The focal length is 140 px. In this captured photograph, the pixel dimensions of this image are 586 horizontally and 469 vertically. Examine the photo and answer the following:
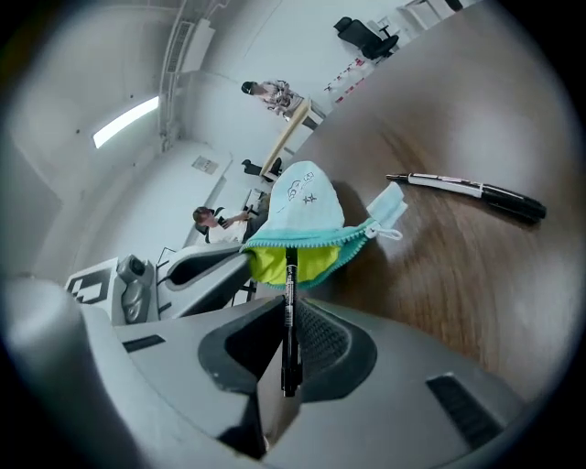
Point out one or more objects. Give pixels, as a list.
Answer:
- pouch [302, 202]
- black pen [288, 302]

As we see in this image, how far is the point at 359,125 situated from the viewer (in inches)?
8.76

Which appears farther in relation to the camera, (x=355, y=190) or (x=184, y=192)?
(x=184, y=192)

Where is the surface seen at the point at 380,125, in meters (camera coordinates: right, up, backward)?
(0.145, 0.175, -0.173)

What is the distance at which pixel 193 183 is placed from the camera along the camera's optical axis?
2604 millimetres

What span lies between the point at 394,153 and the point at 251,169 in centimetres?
336.0

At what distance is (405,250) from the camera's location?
10.4 centimetres

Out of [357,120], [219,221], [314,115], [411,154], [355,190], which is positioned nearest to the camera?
[411,154]

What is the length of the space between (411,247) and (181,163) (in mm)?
4013

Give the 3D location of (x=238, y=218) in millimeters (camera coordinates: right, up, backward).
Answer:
(-636, 156, -1560)

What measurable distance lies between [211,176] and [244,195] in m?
0.936

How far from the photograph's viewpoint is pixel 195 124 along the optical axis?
2531 millimetres

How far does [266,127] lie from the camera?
2.721 m

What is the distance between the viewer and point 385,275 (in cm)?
11.3

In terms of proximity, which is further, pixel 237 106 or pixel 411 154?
pixel 237 106

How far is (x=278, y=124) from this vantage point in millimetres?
2637

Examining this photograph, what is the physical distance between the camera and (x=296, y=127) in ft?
3.883
